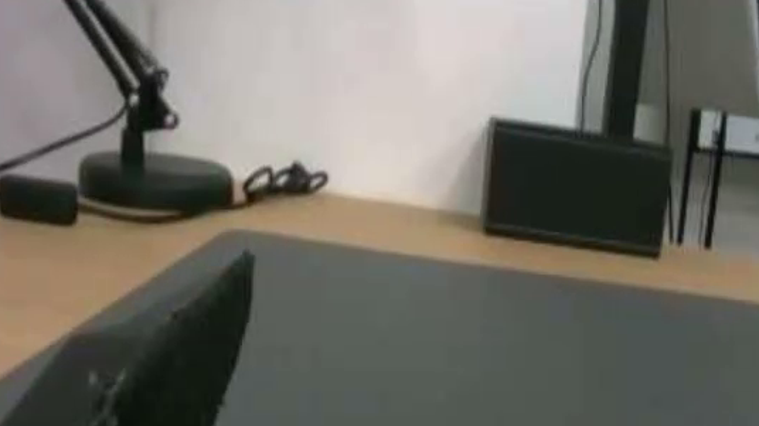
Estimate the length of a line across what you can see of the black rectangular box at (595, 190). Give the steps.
Actual size ≈ 20.6 cm
Opposite edges: (485, 174), (667, 201)
Size in pixels = sqrt((667 - 485)^2 + (201 - 174)^2) = 184 px
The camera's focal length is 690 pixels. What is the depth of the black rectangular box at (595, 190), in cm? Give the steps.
Distance = focal length * actual size / size in pixels = 690 * 20.6 / 184 = 77.3 cm
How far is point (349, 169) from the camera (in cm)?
88.9
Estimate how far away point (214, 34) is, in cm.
85.6
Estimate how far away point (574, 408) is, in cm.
38.9
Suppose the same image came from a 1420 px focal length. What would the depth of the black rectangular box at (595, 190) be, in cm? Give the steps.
Distance = focal length * actual size / size in pixels = 1420 * 20.6 / 184 = 159.0 cm
